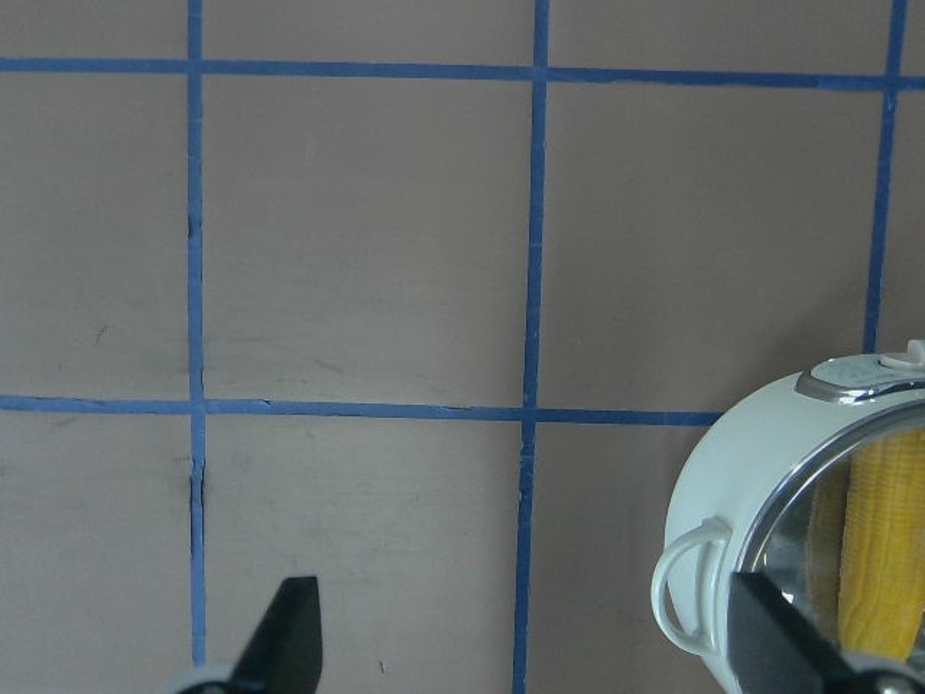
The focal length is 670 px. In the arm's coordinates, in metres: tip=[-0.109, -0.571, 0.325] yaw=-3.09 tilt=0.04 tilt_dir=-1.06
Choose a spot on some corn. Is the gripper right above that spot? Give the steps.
Corn: at (882, 593)
Spot straight below the gripper: (492, 397)
Error right in the picture ≈ 0.231 m
Error up in the picture ≈ -0.109 m
Picture right, in the arm's axes = (cos(yaw), sin(yaw)) = (cos(-3.09), sin(-3.09)) = (-0.999, -0.052)
Picture up, in the arm's axes = (-sin(yaw), cos(yaw)) = (0.052, -0.999)
Move = error right × picture right + error up × picture up = 0.231 × (-0.999, -0.052) + (-0.109) × (0.052, -0.999) = (-0.236, 0.097) m
New position = tip + move = (-0.109, -0.571) + (-0.236, 0.097) = (-0.345, -0.474) m
Distance to move = √((-0.236)² + 0.097²) = 0.255 m
Lined up (within 0.02 m)? 0.255 ≥ 0.02, so no
